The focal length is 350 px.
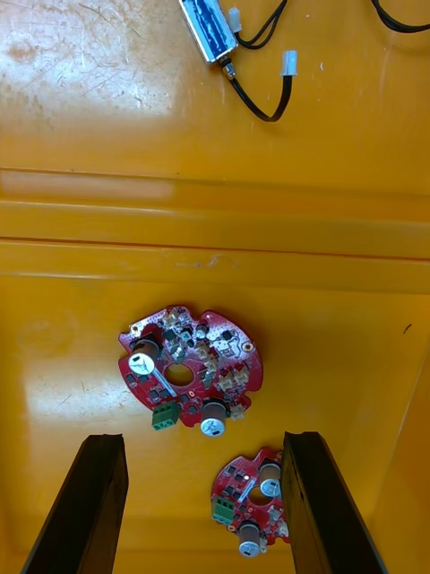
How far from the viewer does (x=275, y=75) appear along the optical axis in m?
0.18

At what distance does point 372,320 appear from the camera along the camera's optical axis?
0.23 meters

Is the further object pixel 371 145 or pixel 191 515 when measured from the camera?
pixel 191 515

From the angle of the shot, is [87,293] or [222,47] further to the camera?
[87,293]

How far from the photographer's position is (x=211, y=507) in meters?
0.27

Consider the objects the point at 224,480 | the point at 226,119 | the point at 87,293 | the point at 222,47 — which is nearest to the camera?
the point at 222,47

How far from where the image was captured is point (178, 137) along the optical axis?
0.18 meters

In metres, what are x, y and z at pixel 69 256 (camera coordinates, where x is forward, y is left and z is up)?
(0.140, 0.055, 0.009)

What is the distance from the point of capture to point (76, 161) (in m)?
0.19

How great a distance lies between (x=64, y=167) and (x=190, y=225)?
0.10 meters

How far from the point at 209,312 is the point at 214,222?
82 millimetres

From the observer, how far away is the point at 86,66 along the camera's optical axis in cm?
17.2

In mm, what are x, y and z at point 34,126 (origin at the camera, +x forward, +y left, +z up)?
(181, 89, 79)

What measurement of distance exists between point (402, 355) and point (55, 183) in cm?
23.8

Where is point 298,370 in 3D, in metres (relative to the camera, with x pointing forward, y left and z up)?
(0.237, -0.062, -0.062)

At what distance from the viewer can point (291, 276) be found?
0.14 m

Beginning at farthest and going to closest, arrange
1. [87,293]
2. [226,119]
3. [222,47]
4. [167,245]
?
[87,293] > [226,119] > [222,47] > [167,245]

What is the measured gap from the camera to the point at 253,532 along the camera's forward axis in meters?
0.27

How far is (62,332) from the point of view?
0.724ft

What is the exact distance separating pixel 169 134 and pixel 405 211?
0.403 ft

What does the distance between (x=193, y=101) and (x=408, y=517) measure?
311mm

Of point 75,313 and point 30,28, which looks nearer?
point 30,28

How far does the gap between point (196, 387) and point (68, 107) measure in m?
0.18
